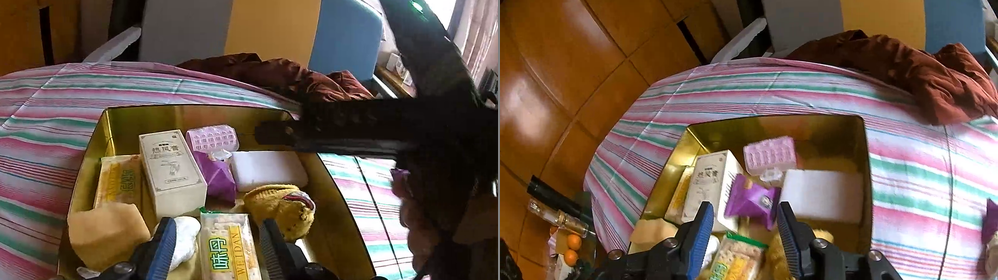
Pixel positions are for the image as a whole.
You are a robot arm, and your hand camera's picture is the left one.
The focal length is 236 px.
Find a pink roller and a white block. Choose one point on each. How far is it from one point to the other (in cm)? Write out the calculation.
Pink roller: pixel (211, 138), depth ≈ 30.7 cm
White block: pixel (267, 168), depth ≈ 29.6 cm
Difference in the image plane ≈ 8.1 cm
Depth difference = 30.7 - 29.6 = 1.1 cm
Straight-line distance = √(difference in the image plane² + depth difference²) = √(8.1² + 1.1²) = 8.2 cm
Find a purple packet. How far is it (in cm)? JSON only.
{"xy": [218, 179], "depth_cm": 25.2}
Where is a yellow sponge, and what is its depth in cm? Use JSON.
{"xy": [108, 234], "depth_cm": 16.1}
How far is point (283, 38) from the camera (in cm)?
87.2
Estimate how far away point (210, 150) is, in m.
0.303
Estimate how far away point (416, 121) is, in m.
0.065
